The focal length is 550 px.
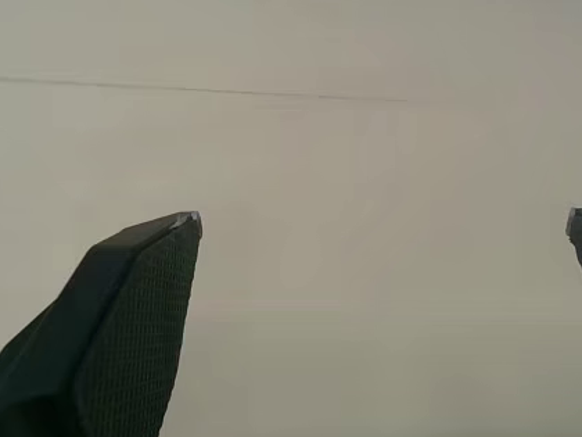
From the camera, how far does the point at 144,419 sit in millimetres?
77

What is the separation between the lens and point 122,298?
0.237 feet

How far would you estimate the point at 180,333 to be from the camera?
3.70 inches

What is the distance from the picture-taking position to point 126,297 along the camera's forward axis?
73 mm

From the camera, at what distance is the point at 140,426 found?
7.6 centimetres

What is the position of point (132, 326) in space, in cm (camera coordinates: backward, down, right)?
(-7.4, 1.4, -2.0)

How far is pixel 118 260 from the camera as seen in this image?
0.077m

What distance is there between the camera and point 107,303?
0.228ft

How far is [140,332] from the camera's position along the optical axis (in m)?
0.076

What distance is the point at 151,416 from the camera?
0.262 ft
